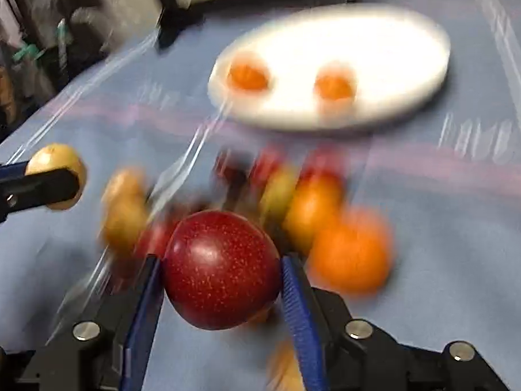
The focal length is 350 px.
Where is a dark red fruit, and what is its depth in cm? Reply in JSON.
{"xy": [221, 266], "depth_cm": 10.5}
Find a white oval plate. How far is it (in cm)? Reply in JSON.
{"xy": [396, 53], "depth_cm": 34.3}
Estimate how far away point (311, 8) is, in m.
0.552
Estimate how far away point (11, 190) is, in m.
0.149
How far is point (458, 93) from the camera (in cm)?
27.2
